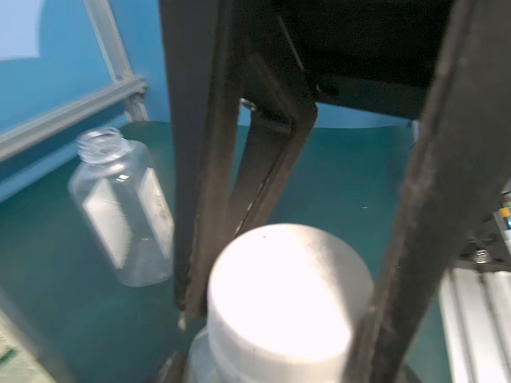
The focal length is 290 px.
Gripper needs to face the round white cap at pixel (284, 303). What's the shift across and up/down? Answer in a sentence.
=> I'd say 0.0 centimetres to the left and 3.7 centimetres up.
